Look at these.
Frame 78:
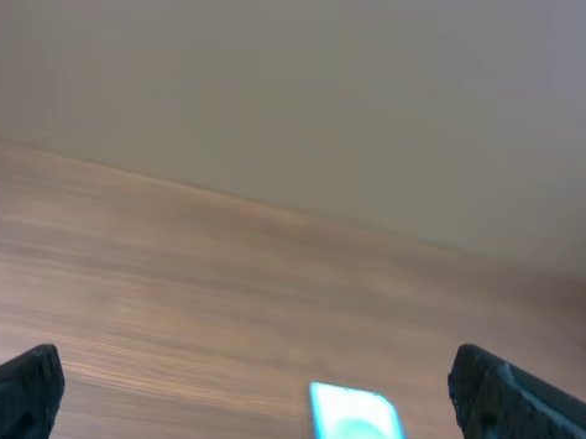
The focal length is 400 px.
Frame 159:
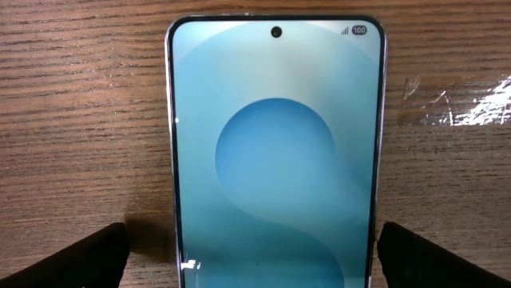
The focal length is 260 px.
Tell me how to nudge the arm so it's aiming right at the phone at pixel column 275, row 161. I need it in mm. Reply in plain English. Getting the TCP in line with the phone at pixel column 275, row 161 takes 8 mm right and 27 mm up.
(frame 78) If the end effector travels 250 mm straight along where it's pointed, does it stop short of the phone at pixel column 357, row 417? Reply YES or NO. NO.
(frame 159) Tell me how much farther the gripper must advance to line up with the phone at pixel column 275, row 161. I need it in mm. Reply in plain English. The forward offset of the phone at pixel column 275, row 161 from the gripper's fingertips along the approach axis is 8 mm.
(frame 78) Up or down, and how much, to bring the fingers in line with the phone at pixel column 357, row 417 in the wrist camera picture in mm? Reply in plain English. In the gripper's frame, the phone at pixel column 357, row 417's up/down displacement from the approach line is 208 mm down.
